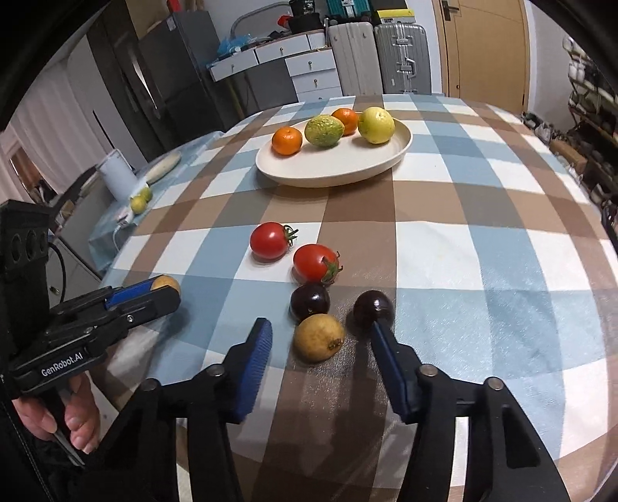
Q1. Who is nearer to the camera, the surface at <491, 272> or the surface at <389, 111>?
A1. The surface at <491, 272> sits closer.

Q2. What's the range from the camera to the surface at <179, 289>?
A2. That's 15.1 centimeters.

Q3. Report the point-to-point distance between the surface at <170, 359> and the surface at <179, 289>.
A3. Close to 6.5 centimeters.

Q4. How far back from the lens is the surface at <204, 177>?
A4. The camera is 34.5 centimeters from the surface at <204, 177>.

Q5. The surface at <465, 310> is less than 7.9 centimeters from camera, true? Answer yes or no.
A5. No

